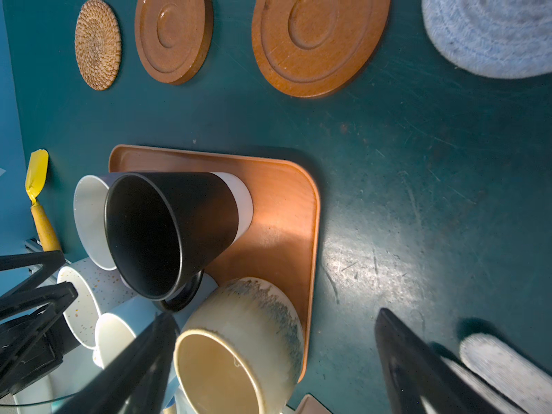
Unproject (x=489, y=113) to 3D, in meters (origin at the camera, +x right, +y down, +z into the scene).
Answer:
(0.136, -0.056, 0.149)

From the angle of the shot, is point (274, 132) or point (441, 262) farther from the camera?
point (274, 132)

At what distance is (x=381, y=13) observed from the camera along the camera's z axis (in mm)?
154

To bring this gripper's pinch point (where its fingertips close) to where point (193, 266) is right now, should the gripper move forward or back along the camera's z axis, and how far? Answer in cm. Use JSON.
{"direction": "forward", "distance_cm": 6.1}

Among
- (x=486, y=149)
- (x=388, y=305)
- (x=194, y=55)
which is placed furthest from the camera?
(x=194, y=55)

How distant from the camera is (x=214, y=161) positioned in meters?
0.248

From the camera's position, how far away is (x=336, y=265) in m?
0.215

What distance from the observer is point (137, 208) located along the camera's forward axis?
0.195 metres

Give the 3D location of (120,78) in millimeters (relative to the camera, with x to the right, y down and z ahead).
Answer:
(-209, -162, 295)

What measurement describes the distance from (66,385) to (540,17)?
3.070 feet

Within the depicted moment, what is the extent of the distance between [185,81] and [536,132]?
0.293 m

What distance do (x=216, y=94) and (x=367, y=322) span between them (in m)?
0.250

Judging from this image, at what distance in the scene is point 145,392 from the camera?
0.267 feet

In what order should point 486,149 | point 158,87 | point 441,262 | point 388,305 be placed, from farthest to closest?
1. point 158,87
2. point 388,305
3. point 441,262
4. point 486,149

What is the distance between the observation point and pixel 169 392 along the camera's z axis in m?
0.304

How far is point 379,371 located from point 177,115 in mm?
317

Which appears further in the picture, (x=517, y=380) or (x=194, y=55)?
(x=194, y=55)

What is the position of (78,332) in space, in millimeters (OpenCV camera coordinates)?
(-228, 135, 272)

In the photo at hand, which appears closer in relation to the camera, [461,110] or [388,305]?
[461,110]

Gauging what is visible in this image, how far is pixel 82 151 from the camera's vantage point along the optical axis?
0.367m

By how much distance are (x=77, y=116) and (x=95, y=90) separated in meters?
0.066

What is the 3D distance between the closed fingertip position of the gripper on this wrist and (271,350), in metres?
0.088

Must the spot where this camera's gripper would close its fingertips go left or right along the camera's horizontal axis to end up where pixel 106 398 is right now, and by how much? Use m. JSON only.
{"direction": "left", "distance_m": 0.039}

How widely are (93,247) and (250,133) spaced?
196 mm

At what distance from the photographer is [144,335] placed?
7.9cm

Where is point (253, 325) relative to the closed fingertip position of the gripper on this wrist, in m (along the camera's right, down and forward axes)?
(-0.013, 0.036, 0.077)

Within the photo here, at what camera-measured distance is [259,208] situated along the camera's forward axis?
236mm
